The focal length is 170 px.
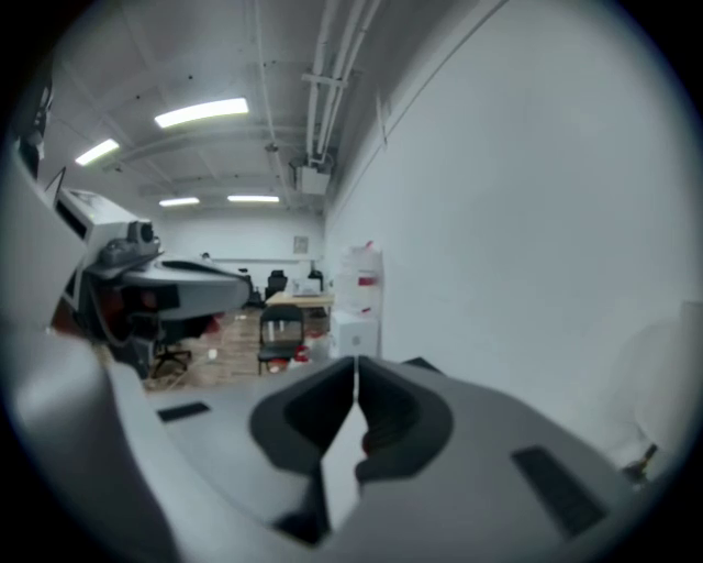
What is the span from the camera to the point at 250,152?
2.46m

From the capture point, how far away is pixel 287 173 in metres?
3.22

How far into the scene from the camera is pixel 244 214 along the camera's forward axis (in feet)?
14.18

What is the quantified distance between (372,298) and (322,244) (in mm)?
4428

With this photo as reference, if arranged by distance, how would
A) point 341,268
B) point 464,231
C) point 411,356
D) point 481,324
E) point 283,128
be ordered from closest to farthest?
point 481,324
point 464,231
point 411,356
point 341,268
point 283,128

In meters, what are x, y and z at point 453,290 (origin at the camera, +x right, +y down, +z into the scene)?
(0.347, 0.061, 0.545)

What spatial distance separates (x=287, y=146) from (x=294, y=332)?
3.52 meters

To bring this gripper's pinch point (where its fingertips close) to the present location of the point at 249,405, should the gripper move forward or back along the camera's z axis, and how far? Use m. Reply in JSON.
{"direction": "back", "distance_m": 0.064}

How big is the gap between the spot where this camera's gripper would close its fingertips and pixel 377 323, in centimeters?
104.4

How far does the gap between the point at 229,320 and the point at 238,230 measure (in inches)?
108.07

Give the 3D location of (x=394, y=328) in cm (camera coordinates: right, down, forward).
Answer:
(22.3, 31.9, 93.0)

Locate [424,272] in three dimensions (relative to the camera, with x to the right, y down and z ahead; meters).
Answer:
(0.301, -0.009, 0.704)

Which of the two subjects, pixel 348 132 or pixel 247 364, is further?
pixel 348 132

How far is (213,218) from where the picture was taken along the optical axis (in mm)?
3980

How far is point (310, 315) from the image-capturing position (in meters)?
4.23

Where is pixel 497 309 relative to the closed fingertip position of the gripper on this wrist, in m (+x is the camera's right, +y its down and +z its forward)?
(0.403, 0.047, 0.272)

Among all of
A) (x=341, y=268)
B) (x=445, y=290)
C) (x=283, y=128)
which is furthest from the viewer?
(x=283, y=128)

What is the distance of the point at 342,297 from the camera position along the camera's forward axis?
1.15 meters

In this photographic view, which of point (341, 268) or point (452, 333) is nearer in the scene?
point (452, 333)

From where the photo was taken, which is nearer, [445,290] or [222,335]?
[445,290]

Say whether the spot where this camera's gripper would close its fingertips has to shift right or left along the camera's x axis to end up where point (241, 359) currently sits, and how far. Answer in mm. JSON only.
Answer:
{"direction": "left", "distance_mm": 1517}

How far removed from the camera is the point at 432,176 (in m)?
0.63

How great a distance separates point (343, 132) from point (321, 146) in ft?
2.12

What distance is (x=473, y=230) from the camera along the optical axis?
0.46 m

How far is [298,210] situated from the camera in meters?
4.89

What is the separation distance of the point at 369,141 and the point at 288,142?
5.961 feet

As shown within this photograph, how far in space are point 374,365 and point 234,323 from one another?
401.7 centimetres
